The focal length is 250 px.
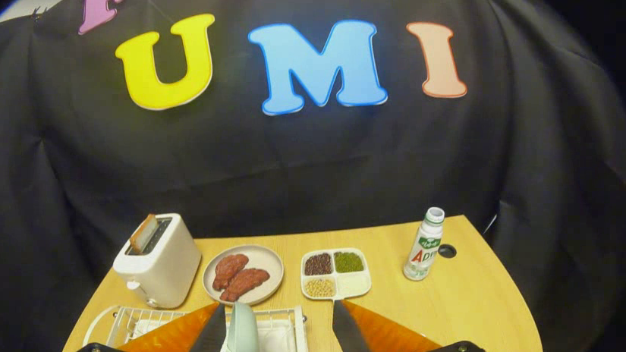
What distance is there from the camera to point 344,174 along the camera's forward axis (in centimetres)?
71.0

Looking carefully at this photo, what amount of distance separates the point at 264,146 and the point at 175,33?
1.431 ft

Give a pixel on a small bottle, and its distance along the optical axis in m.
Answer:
(424,244), 0.428 m

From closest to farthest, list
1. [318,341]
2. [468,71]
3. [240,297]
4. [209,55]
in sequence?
[318,341], [240,297], [209,55], [468,71]

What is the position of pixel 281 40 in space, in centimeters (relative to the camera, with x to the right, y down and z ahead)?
(-6.4, -38.3, 51.9)

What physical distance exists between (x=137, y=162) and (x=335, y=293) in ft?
2.179

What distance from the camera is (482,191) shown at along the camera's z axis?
30.93 inches

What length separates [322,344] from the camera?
347mm

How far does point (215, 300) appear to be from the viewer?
449 millimetres

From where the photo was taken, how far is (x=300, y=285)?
1.623 ft

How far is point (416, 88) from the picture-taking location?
2.011ft

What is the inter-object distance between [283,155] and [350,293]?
1.402ft

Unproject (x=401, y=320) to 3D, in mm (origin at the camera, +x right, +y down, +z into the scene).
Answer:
(184, 309, 381)

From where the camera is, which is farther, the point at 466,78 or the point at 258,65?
the point at 466,78

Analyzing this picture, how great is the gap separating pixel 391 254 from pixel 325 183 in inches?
11.57

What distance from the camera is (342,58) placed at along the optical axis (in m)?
0.560

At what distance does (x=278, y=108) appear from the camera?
1.971 feet

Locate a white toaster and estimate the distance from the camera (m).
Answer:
(158, 258), 0.394 m

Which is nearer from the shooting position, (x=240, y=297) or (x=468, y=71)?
(x=240, y=297)
